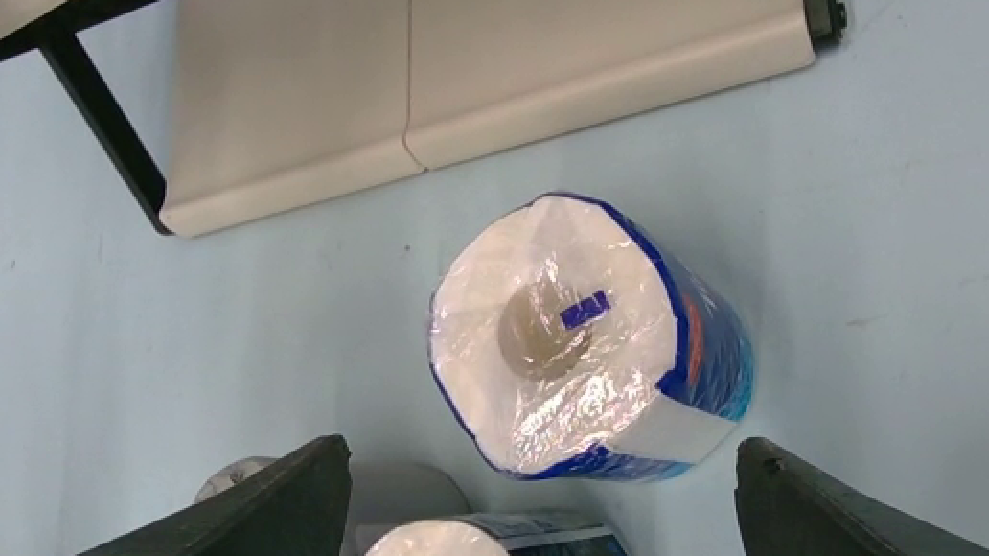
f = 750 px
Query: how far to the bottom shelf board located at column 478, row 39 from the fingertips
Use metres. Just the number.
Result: 0.347
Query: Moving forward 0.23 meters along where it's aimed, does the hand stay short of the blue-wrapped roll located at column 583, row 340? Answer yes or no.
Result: no
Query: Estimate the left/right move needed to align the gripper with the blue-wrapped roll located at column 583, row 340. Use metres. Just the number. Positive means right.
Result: +0.015
